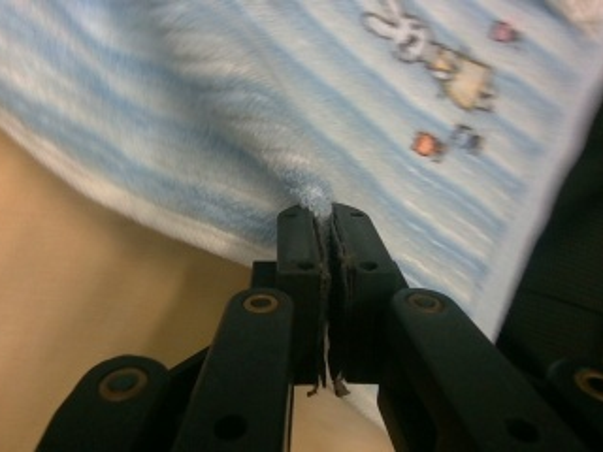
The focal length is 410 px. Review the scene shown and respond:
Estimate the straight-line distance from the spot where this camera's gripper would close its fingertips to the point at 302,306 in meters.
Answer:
0.032

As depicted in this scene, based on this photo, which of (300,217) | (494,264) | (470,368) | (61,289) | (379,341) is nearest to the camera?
(470,368)

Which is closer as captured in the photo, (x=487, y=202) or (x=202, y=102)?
(x=202, y=102)

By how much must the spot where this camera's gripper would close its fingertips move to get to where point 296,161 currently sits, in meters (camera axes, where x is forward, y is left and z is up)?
(0.017, 0.005, 0.028)

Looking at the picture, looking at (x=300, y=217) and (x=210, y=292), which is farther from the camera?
(x=210, y=292)

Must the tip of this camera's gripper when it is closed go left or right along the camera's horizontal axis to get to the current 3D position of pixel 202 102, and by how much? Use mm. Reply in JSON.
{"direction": "left", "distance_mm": 37}

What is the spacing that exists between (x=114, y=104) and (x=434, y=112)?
0.420ft

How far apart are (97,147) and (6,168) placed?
0.039 meters

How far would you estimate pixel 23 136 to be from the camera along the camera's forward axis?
12.6cm

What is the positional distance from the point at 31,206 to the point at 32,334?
45 millimetres

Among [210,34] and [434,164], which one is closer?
[210,34]

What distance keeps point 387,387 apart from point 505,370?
0.087 ft

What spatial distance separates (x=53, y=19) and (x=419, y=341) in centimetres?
14.0

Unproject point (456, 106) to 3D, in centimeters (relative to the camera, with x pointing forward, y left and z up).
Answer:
(18.2, -6.8, 5.2)

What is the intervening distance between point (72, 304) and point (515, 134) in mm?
199

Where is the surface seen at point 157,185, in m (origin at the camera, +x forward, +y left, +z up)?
(0.133, 0.048, 0.013)

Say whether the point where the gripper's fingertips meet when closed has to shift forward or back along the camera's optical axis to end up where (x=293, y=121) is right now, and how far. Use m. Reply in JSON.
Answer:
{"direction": "forward", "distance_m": 0.035}

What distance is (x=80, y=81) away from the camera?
0.127 m

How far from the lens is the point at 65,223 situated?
0.140 metres

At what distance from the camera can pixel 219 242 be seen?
0.134 metres

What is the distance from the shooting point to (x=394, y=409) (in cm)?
7.6

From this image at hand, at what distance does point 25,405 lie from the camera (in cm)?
13.5

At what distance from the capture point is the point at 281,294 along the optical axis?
0.075 meters

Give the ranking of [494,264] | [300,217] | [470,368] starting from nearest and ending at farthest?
[470,368] → [300,217] → [494,264]

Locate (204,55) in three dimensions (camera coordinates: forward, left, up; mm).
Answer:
(133, 32, 56)

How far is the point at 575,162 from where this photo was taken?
7.86 inches

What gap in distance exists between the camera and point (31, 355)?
5.39 inches
